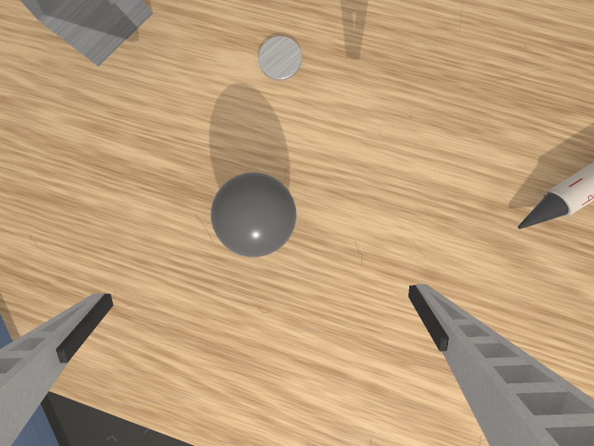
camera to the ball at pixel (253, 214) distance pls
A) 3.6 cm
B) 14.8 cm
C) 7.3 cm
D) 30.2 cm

B)

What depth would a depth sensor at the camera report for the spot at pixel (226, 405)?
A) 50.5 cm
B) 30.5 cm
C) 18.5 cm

C)

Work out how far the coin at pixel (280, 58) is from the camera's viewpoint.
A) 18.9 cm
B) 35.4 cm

A)

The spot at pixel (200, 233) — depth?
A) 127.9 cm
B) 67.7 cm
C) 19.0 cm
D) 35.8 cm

C)

